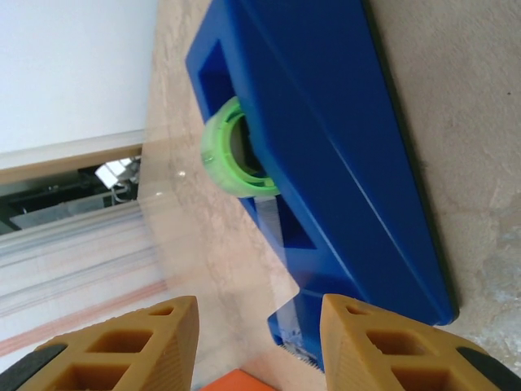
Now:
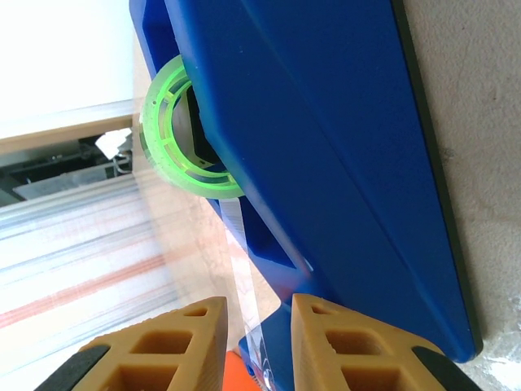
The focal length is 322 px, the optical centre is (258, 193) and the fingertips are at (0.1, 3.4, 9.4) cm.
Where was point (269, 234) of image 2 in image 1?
[297, 224]
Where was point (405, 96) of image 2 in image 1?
[391, 124]
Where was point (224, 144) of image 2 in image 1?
[269, 155]
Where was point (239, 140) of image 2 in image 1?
[280, 153]
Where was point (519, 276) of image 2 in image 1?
[479, 252]
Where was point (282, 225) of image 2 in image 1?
[312, 214]
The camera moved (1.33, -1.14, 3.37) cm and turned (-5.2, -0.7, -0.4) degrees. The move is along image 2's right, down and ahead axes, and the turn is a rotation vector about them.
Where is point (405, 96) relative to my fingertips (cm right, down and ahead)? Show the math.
In image 1: (391, 124)
Lens distortion: small
Without the rotation = (391, 124) rotated by (5.2, 0.7, 0.4) degrees = (399, 93)
Disparity in x = 399 - 405 = -6 px, too small to triangulate
Estimated depth ~ 9.1 cm
Right of the camera = (x - centre x) * depth / focal length = (405 - 258) * 9.1 / 322 = 4.2 cm
Down from the camera = (y - centre y) * depth / focal length = (96 - 193) * 9.1 / 322 = -2.7 cm
From the fingertips = (right, down, depth) - fingertips = (4.2, -2.7, 9.1) - (0.1, 3.4, 9.4) = (4.1, -6.1, -0.3) cm
Would closing now pinch that exact spot? no
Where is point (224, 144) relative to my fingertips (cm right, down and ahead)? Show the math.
In image 1: (269, 155)
Lens distortion: small
Without the rotation = (269, 155) rotated by (5.2, 0.7, 0.4) degrees = (274, 125)
Disparity in x = 274 - 224 = 50 px
Pixels from centre = 274 - 258 = 16 px
Depth = (focal length * move right - pixels from centre * move ahead) / disparity = (322 * 1.33 - 16 * 3.37) / 50 = (428.26 - 53.92) / 50 = 374.34 / 50 = 7.5 cm
Right of the camera = (x - centre x) * depth / focal length = (224 - 258) * 7.5 / 322 = -0.8 cm
Down from the camera = (y - centre y) * depth / focal length = (144 - 193) * 7.5 / 322 = -1.1 cm
From the fingertips = (right, down, depth) - fingertips = (-0.8, -1.1, 7.5) - (0.1, 3.4, 9.4) = (-0.9, -4.5, -1.9) cm
Would closing now pinch that exact spot? no
